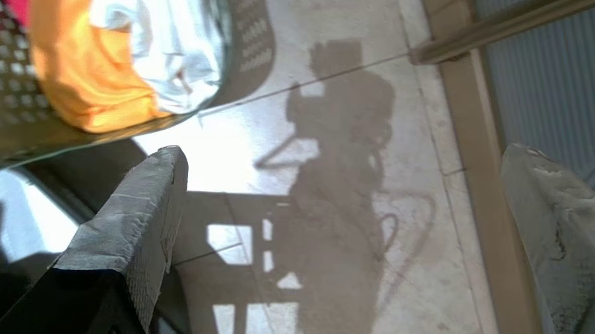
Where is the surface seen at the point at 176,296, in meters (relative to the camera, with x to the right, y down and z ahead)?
(-0.176, 0.190, 0.623)

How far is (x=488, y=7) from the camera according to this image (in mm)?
535

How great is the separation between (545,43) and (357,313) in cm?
46.8

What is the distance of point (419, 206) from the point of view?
676mm

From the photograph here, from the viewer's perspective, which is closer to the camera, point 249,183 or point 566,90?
point 566,90

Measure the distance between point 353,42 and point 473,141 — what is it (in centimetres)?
23.3

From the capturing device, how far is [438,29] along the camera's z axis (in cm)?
64.3

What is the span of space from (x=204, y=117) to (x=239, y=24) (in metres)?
0.145

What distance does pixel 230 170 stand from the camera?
64.8 centimetres

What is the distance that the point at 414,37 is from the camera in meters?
0.655

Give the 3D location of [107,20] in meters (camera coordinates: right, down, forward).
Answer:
(-0.222, -0.172, 0.506)

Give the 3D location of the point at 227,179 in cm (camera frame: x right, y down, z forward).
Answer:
(-10.5, 1.9, 64.9)

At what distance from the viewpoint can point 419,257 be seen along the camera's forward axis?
2.249ft

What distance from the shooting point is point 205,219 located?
653 millimetres

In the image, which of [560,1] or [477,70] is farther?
[477,70]

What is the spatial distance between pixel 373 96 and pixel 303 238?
245 mm

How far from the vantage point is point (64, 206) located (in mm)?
387

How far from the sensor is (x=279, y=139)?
64.9 cm

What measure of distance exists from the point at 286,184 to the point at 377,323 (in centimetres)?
27.0

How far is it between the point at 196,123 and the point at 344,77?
0.233 metres
